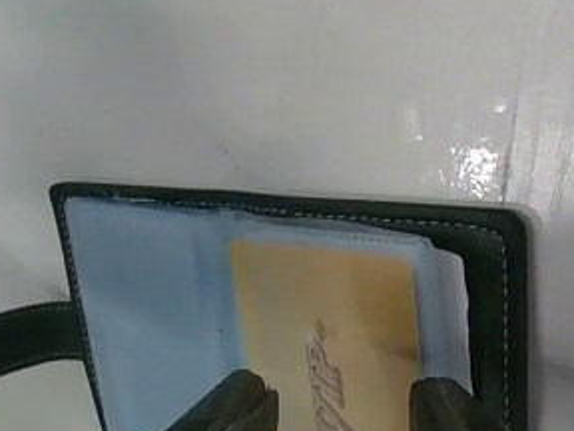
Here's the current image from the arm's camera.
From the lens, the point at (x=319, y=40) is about 17.4 cm away.
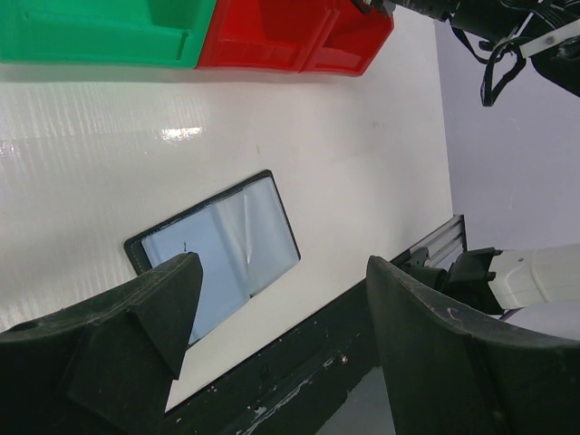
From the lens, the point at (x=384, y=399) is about 52.3 cm away.
